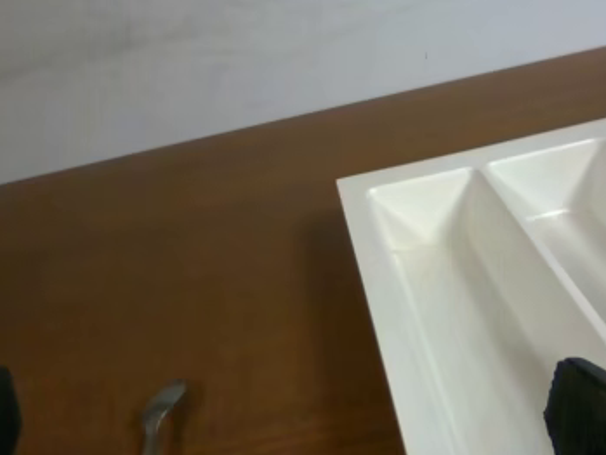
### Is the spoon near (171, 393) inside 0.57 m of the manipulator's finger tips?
Yep

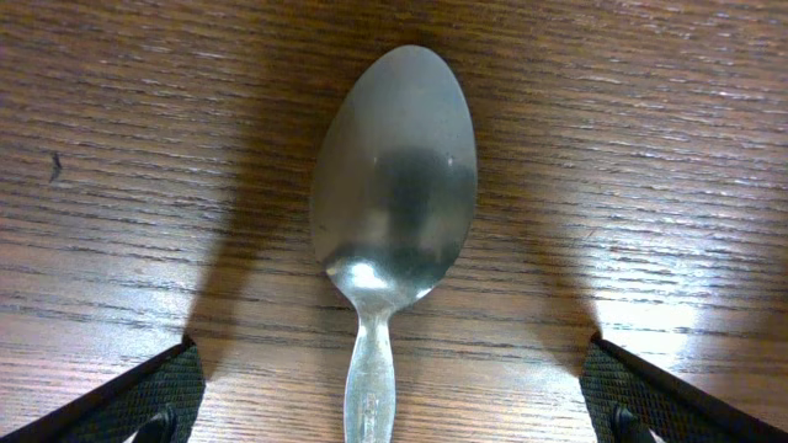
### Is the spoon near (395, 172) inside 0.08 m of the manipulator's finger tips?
Yep

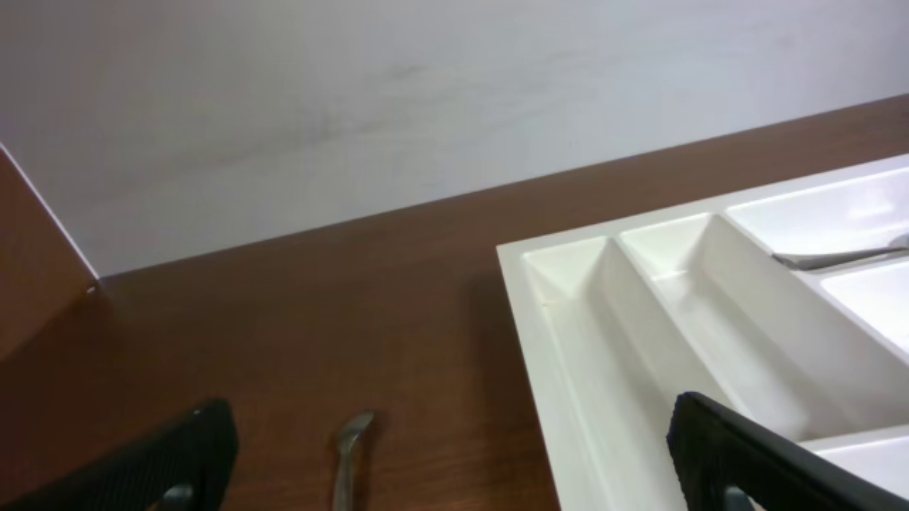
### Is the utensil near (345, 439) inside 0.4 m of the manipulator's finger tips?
Yep

